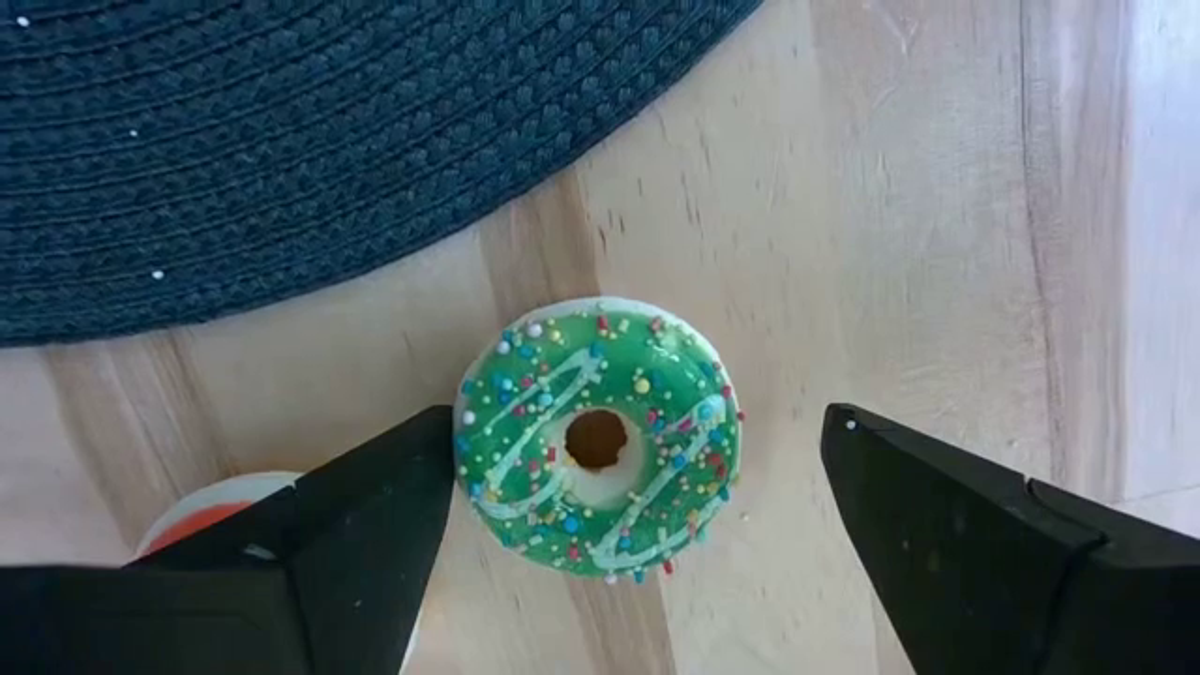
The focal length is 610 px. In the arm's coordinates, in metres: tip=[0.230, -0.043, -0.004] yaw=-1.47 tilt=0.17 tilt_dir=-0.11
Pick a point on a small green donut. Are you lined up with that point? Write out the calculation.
Small green donut: at (599, 437)
Spot straight below the gripper: (656, 441)
Offset right in the picture ≈ -0.010 m
Offset up in the picture ≈ 0.001 m
Picture right, in the arm's axes = (cos(yaw), sin(yaw)) = (cos(-1.47), sin(-1.47)) = (0.101, -0.995)
Picture up, in the arm's axes = (-sin(yaw), cos(yaw)) = (0.995, 0.101)
Move = offset right · picture right + offset up · picture up = -0.010 · (0.101, -0.995) + 0.001 · (0.995, 0.101) = (0.000, 0.010) m
New position = tip + move = (0.230, -0.043) + (0.000, 0.010) = (0.230, -0.033) m
Distance to move = √(0.000² + 0.010²) = 0.010 m
Lined up (within 0.02 m)? 0.010 < 0.02, so yes
